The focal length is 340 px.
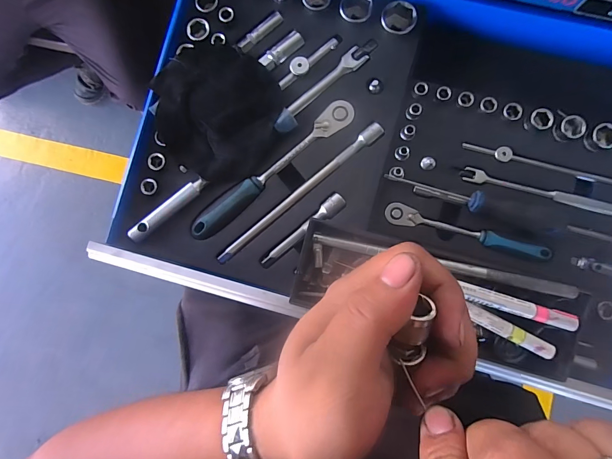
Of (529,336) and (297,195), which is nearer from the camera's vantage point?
(529,336)

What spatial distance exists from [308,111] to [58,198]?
1371 millimetres

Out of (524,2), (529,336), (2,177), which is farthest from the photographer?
(2,177)

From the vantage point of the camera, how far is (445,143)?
16.09 inches

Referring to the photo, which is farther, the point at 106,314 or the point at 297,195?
the point at 106,314

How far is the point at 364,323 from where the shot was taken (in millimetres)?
136

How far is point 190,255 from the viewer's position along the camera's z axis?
1.338ft

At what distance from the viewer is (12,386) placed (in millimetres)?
1364

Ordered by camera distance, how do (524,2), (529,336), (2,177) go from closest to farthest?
(529,336) < (524,2) < (2,177)

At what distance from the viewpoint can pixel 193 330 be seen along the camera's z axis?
436mm

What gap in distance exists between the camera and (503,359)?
1.145ft

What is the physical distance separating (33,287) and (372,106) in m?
1.539

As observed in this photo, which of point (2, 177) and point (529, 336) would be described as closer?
point (529, 336)

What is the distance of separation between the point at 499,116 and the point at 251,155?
291mm

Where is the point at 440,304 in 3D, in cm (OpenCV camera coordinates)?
(5.7, 3.2, 14.8)

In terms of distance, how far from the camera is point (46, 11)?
0.797 metres

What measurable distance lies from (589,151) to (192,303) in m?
0.509

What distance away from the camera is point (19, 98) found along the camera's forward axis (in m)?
1.266

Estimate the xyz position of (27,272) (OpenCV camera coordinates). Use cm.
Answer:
(-112.0, 17.1, 134.2)

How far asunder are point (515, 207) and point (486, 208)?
1.27 inches

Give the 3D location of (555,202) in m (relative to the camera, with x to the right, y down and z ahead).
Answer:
(0.280, -0.031, 0.394)

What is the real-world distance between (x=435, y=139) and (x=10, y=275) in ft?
5.408

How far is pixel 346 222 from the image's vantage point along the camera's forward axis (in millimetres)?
401
